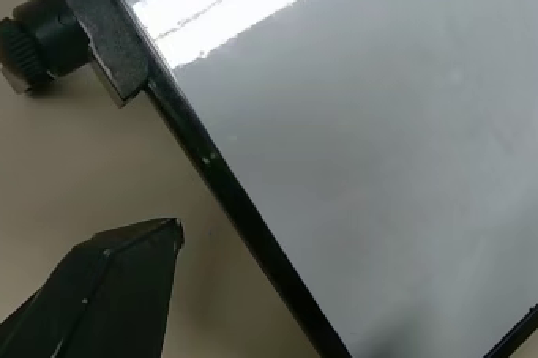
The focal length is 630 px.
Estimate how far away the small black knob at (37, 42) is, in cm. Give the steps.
True span ≈ 1.3 cm
Edges: (2, 62), (76, 21)
Span in pixels = sqrt((76 - 2)^2 + (62 - 21)^2) = 85 px
Distance = focal length * true span / span in pixels = 630 * 1.3 / 85 = 9.6 cm
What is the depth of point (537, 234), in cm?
14.2
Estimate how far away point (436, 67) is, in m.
0.13
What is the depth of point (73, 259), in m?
0.08
